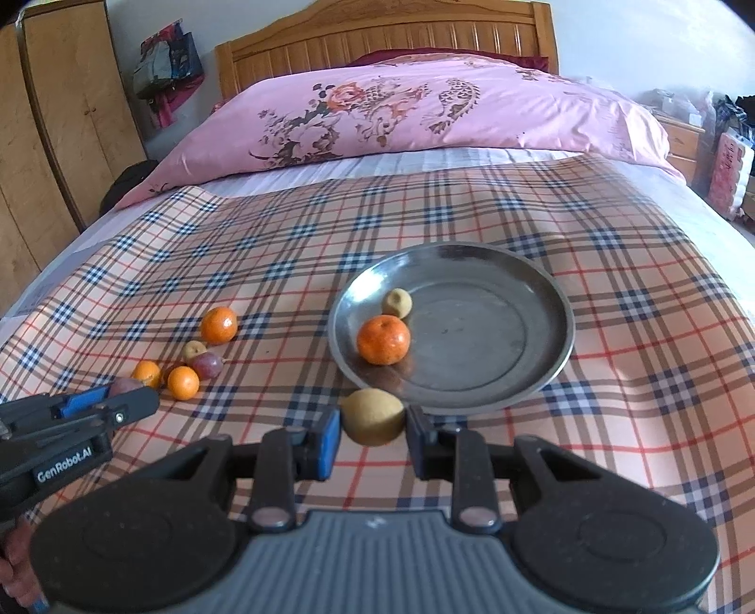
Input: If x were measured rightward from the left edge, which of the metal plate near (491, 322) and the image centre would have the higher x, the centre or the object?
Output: The object.
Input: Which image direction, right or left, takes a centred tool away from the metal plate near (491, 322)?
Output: Left.
